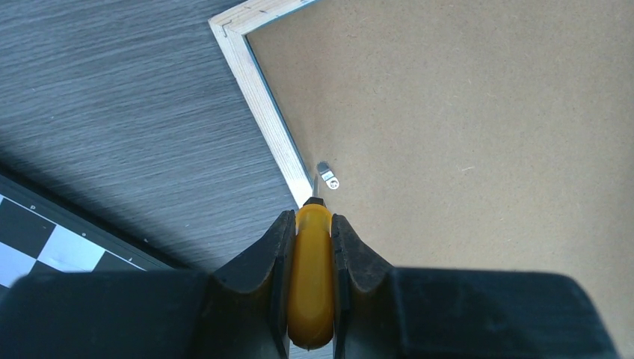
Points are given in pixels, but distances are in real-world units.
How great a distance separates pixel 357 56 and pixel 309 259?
6.07 inches

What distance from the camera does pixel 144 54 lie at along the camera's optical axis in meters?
0.206

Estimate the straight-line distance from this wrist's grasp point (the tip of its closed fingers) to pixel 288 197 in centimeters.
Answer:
9.9

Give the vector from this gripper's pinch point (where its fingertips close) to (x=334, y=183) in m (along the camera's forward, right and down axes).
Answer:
(0.087, 0.015, -0.016)

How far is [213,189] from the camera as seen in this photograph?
0.242 metres

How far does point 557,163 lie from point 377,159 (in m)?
0.137

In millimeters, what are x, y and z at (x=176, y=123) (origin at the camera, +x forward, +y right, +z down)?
(223, -97, -41)

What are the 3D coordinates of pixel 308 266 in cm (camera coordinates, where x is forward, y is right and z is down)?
(8.6, -0.2, 2.3)

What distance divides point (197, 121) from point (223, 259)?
0.114m

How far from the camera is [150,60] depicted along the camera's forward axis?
207 mm

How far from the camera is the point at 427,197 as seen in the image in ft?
0.798

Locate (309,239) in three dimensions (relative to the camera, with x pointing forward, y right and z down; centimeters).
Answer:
(11.1, -0.3, 2.0)

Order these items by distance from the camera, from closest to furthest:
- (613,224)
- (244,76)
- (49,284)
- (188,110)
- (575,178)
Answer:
(49,284) → (244,76) → (188,110) → (575,178) → (613,224)

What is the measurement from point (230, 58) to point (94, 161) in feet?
0.422

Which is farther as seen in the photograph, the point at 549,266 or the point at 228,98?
the point at 549,266

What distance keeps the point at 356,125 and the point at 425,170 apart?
62mm

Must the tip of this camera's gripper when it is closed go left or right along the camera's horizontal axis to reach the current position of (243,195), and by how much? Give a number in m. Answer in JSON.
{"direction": "left", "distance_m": 0.053}

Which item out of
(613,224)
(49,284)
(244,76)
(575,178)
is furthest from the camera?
(613,224)

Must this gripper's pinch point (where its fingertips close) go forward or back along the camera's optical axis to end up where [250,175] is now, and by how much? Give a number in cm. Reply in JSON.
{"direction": "forward", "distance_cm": 9.0}

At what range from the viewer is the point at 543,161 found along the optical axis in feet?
0.778

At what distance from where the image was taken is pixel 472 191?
0.243 meters

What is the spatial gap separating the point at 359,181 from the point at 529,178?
5.11 inches

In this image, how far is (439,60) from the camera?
207mm

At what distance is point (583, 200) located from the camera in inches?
10.00

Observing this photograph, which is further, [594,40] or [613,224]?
[613,224]

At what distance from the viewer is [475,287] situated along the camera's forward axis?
3.3 centimetres

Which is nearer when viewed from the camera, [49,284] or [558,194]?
[49,284]
